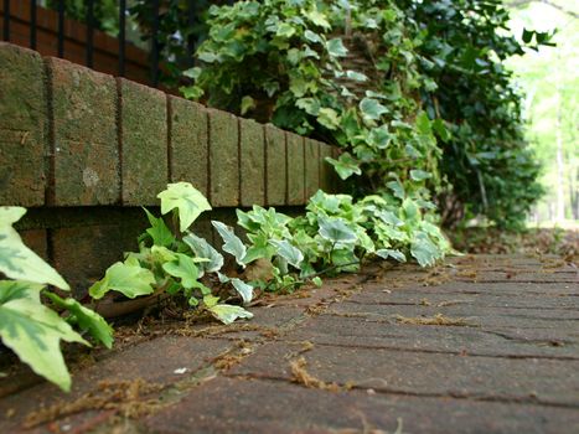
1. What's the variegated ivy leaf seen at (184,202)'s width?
Around 3 centimetres
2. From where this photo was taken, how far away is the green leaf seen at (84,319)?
Around 52 centimetres
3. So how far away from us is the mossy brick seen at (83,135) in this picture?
Around 60 centimetres
